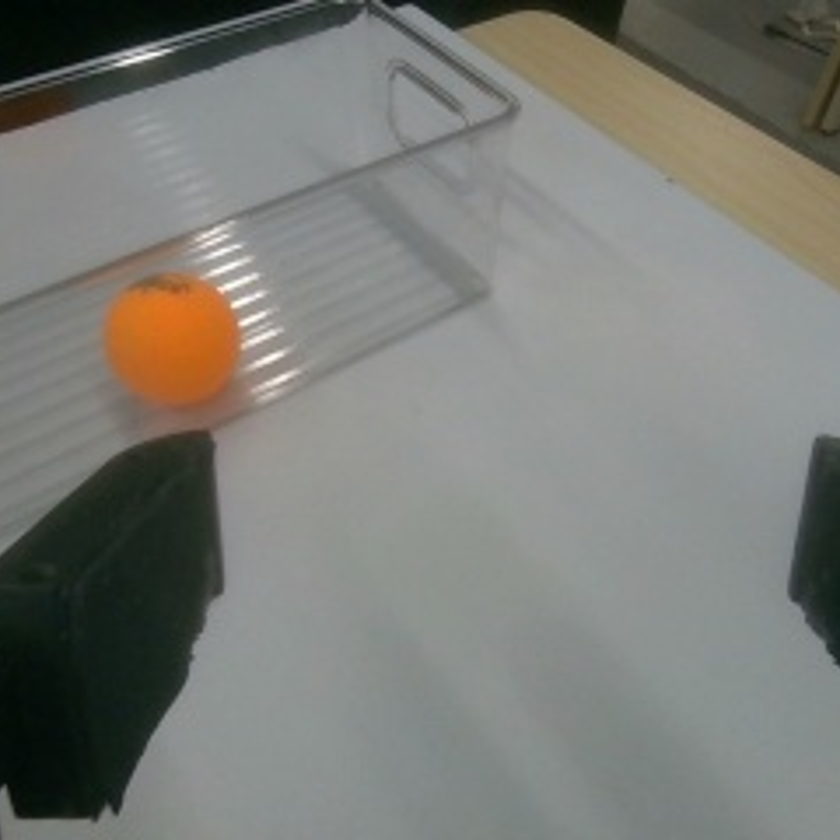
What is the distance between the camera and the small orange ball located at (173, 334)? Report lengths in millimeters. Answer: About 220 millimeters.
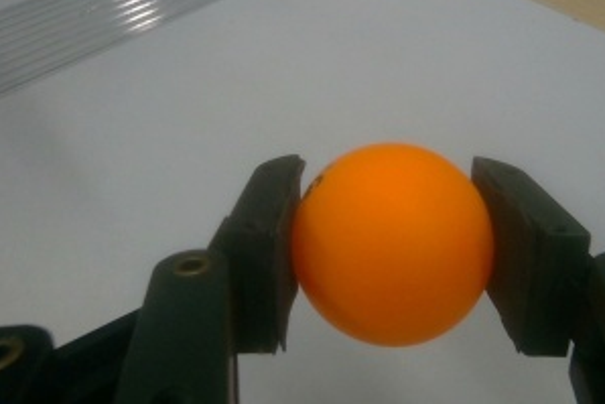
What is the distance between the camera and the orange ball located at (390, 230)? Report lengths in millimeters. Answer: About 73 millimeters.
